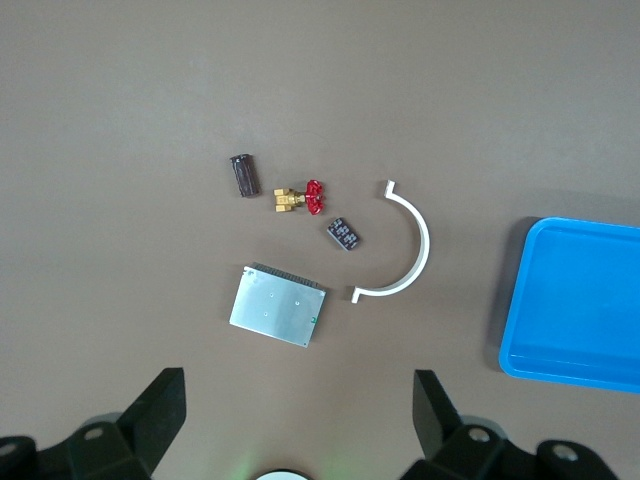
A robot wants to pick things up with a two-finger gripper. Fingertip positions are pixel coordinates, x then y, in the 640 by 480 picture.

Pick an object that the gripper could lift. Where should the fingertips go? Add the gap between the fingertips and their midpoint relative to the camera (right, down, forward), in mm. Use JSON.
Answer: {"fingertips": [[232, 179], [260, 172]], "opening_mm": 46, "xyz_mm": [-118, -105, 596]}

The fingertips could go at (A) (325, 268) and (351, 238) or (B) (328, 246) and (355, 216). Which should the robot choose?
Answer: B

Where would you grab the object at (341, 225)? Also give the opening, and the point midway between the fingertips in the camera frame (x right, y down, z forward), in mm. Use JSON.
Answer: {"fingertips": [[331, 243], [354, 222]], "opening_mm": 49, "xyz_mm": [31, -18, 609]}

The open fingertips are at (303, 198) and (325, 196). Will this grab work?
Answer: Yes

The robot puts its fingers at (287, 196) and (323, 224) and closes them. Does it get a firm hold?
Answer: No

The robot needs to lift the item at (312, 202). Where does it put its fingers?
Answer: [[300, 198], [328, 195]]

